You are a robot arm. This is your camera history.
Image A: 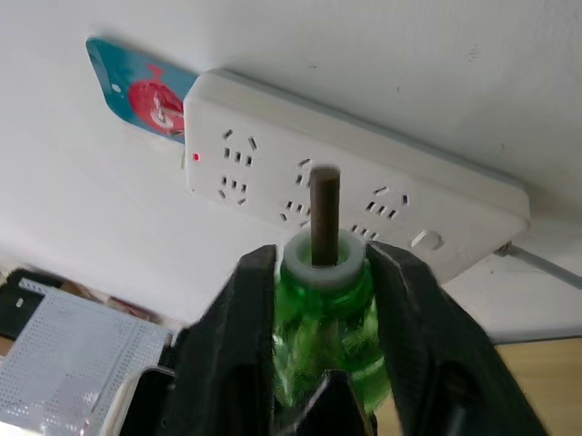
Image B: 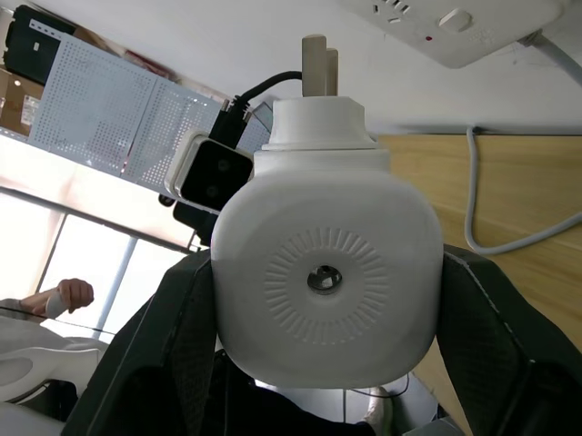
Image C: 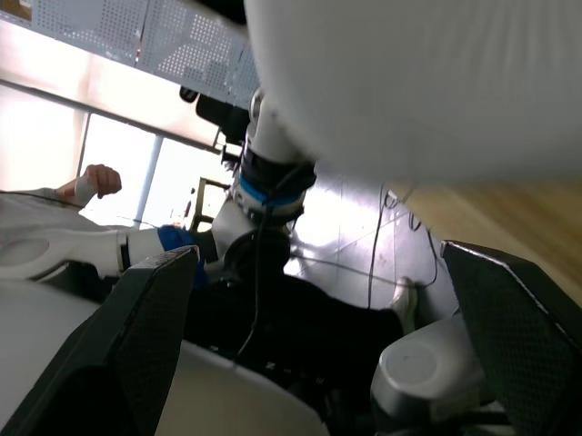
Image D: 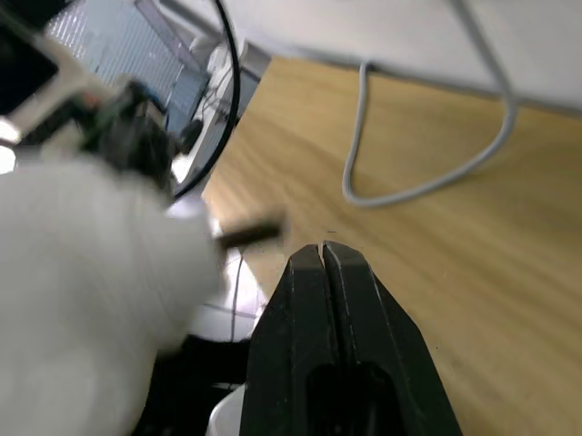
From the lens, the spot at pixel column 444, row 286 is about 0.27m away.
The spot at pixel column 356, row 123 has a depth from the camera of 0.40m.
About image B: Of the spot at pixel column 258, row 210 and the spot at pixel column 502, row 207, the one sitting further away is the spot at pixel column 502, row 207.
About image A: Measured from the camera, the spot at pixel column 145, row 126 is 0.24m away.
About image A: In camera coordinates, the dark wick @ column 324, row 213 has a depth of 0.09m.
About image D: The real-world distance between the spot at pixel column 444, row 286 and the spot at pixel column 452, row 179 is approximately 0.09m.
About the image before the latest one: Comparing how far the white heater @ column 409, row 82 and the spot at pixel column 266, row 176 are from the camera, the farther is the spot at pixel column 266, row 176.
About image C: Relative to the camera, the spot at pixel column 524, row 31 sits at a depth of 0.08m.
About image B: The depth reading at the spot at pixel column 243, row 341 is 0.09m.
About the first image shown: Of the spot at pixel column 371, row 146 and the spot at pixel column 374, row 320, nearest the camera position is the spot at pixel column 374, row 320.
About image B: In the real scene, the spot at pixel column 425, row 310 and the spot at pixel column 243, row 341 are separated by 0.05m, point to point.
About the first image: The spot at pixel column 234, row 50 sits 0.17m from the camera.
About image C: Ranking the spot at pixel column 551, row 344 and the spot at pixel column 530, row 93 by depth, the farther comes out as the spot at pixel column 530, row 93.
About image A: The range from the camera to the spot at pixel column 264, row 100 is 0.17m.
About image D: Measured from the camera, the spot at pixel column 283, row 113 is 0.55m away.
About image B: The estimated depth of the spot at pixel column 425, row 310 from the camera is 0.09m.
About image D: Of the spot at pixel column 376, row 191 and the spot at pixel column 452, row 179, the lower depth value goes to the spot at pixel column 452, row 179.
